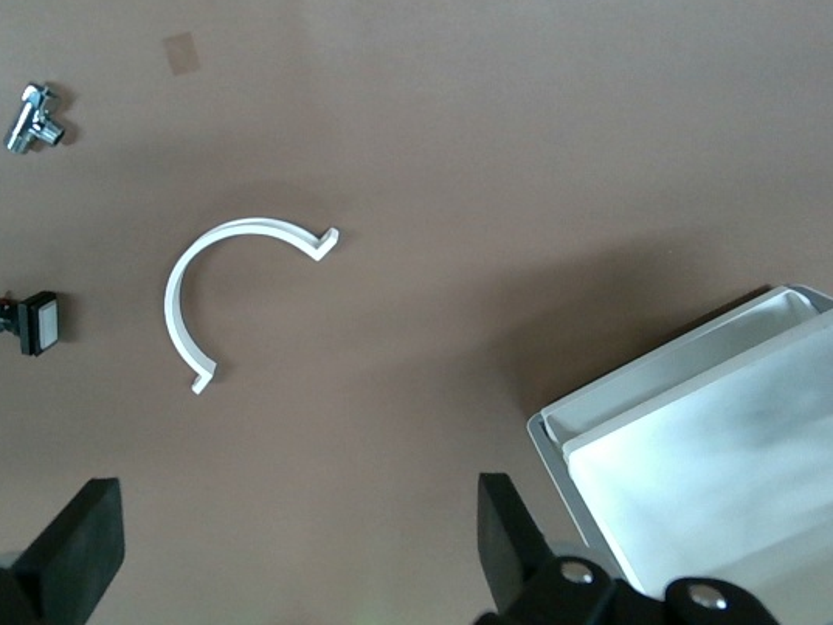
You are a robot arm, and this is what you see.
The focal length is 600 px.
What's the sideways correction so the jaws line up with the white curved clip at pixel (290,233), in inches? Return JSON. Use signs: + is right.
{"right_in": -1.3}
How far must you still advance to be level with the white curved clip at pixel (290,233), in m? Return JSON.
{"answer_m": 0.349}
